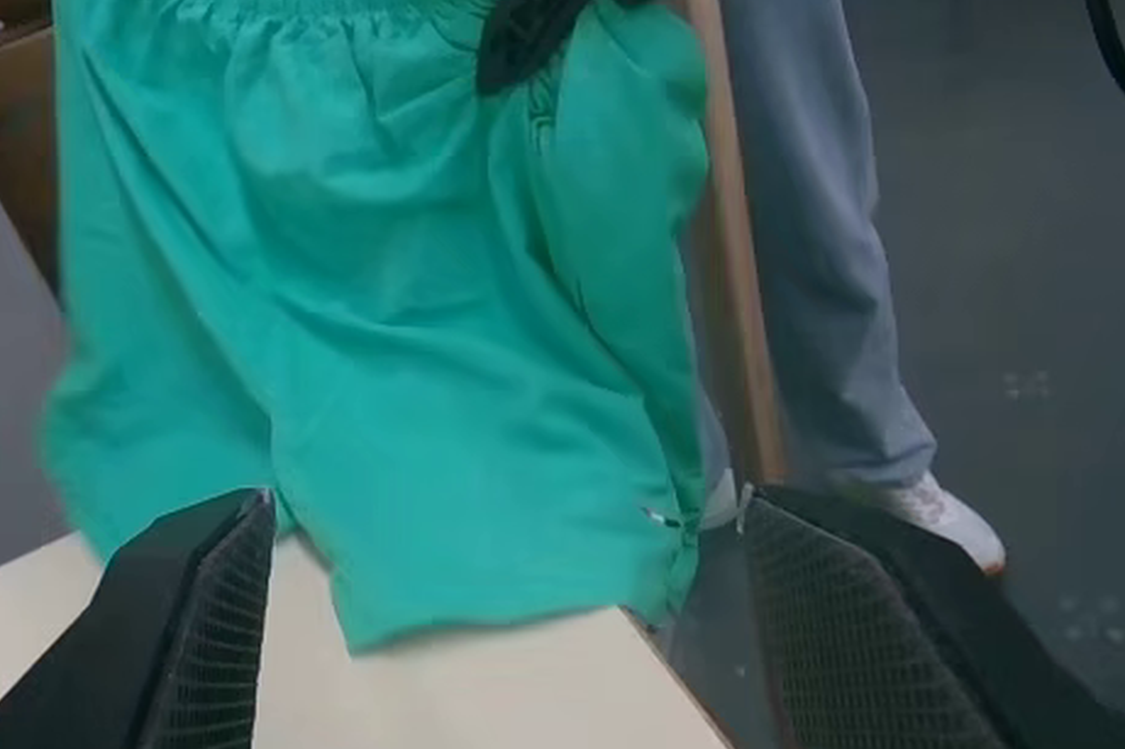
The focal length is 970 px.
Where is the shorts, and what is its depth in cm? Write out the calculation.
Location: (362, 259)
Edges: (63, 266), (687, 280)
Size in the image = √((687 - 63)² + (280 - 266)²) = 624 px
Real size ≈ 29.0 cm
Distance from the camera = focal length · real size / size in the image = 970 · 29.0 / 624 = 45.1 cm
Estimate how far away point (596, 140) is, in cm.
39.9
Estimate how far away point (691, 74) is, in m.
0.396
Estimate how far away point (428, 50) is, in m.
0.415
